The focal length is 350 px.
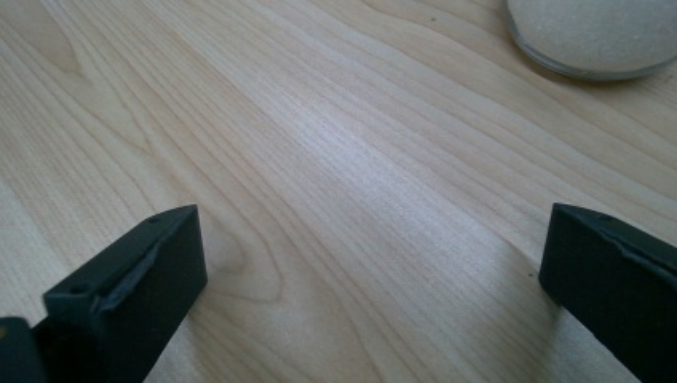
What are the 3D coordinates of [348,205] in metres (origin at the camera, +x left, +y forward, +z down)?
(-0.004, 0.130, 0.005)

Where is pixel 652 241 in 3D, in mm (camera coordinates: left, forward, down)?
(-60, 66, 10)

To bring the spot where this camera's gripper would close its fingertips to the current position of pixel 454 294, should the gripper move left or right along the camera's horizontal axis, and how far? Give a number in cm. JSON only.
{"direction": "right", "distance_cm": 3.0}

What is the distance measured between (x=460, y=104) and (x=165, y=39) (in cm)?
15.0

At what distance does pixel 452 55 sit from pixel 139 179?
14.6 centimetres

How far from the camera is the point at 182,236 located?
0.269 ft

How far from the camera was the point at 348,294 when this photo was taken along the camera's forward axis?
11.7 centimetres

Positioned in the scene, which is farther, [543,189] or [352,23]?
[352,23]

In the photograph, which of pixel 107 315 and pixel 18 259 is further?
pixel 18 259

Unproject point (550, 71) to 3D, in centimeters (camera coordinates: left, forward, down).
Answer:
(-9.3, 15.1, -5.3)

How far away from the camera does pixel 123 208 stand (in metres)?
0.14

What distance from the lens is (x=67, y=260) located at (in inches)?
5.09

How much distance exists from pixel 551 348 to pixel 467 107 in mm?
93

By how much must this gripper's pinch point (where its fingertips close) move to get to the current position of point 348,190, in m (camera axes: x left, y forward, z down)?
(0.005, 0.021, -0.007)

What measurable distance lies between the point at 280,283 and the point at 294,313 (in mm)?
11

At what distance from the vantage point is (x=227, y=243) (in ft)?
0.42

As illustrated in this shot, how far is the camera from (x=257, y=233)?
0.421ft

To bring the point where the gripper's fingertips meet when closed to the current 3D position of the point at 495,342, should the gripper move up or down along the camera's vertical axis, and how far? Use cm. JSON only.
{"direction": "down", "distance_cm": 4.1}

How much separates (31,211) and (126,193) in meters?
0.04

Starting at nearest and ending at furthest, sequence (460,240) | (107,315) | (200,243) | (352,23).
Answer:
(107,315) → (200,243) → (460,240) → (352,23)

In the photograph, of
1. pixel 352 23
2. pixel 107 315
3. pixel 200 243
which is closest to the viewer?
pixel 107 315

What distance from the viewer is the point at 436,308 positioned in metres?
0.11

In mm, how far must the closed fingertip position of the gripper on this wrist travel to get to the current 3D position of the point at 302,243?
28

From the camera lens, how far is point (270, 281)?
0.12 m

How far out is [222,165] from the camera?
0.14 m

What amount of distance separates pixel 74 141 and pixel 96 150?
14 millimetres
